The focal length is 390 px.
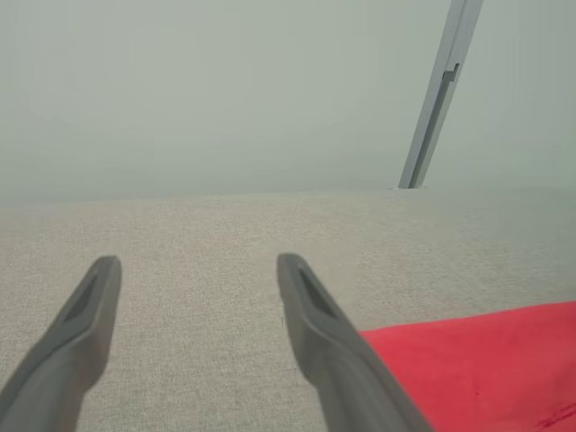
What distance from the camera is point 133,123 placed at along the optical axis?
2.344 ft

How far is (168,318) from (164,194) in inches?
21.83

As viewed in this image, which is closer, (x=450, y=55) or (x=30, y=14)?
(x=30, y=14)

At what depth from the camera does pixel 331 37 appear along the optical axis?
773 millimetres

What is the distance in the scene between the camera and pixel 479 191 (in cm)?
60.2

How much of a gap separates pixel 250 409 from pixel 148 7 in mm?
657

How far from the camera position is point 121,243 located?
1.178 ft

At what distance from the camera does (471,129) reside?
0.97 m

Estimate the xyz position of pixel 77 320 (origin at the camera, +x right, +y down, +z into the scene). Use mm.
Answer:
(-42, 21, 73)

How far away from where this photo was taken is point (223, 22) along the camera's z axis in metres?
0.69

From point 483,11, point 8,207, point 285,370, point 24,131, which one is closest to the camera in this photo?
point 285,370

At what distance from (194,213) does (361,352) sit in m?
0.38

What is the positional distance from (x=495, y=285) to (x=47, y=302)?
0.38 meters

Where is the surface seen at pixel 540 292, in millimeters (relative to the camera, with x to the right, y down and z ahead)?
(216, 68, 383)

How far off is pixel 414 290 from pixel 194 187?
1.846ft

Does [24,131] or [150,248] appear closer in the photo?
[150,248]

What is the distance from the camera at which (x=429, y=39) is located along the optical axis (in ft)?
2.76

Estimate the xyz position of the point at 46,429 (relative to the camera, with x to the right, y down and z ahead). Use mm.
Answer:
(-37, 34, 54)

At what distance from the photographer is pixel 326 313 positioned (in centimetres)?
8.8

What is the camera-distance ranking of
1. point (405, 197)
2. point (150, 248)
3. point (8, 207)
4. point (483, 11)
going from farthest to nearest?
point (483, 11) > point (405, 197) > point (8, 207) > point (150, 248)

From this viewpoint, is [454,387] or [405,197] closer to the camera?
[454,387]

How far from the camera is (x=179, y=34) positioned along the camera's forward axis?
26.66 inches

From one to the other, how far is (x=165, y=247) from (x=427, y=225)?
0.956ft
